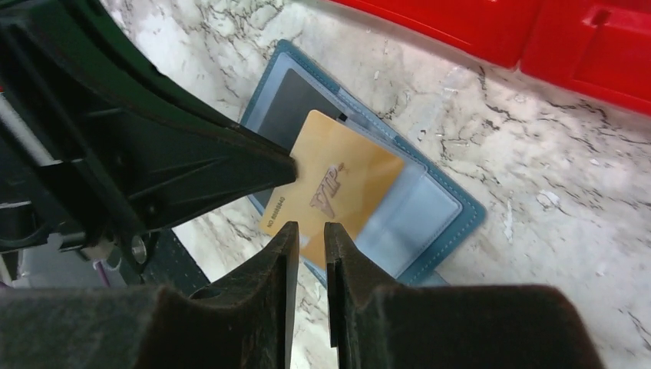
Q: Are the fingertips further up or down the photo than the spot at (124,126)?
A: down
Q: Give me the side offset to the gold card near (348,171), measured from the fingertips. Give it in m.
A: 0.018 meters right
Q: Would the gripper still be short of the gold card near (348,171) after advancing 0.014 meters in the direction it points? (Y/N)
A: Y
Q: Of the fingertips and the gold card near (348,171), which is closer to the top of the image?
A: the gold card near (348,171)
